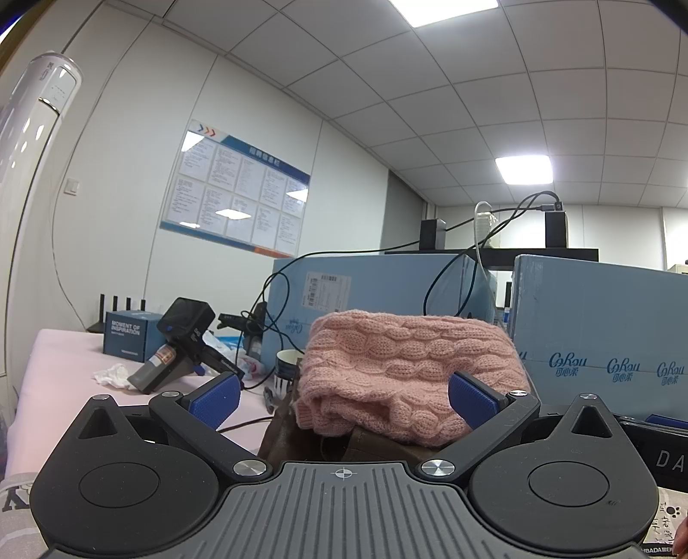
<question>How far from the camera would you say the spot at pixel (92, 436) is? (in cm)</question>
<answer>Approx. 6.6 centimetres</answer>
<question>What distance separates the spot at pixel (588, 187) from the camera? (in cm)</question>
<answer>Approx. 268.7 centimetres</answer>
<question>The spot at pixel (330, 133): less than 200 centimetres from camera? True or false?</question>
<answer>False</answer>
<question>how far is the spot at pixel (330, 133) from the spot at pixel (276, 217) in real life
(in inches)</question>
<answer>Approx. 42.4 inches</answer>
